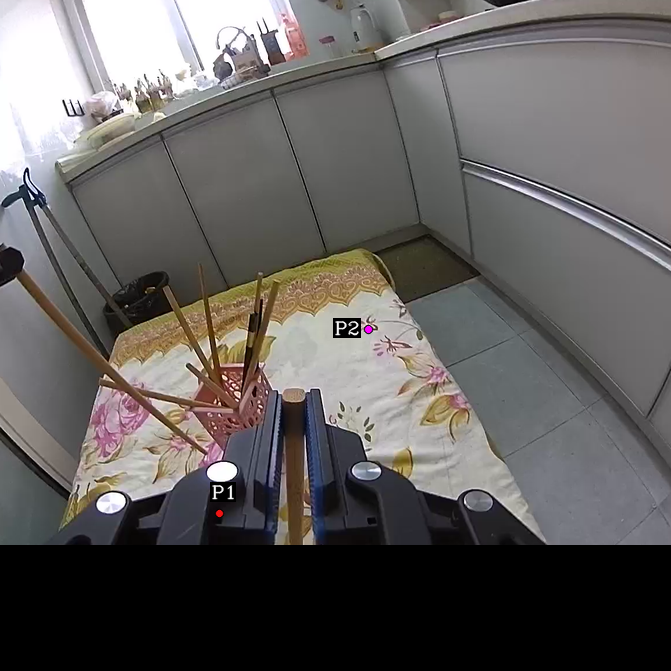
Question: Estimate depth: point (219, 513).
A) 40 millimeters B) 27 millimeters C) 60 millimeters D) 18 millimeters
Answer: C)

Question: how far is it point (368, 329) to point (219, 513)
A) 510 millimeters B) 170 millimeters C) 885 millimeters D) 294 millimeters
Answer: A)

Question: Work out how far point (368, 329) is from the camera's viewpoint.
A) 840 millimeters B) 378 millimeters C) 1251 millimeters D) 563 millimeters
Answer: D)

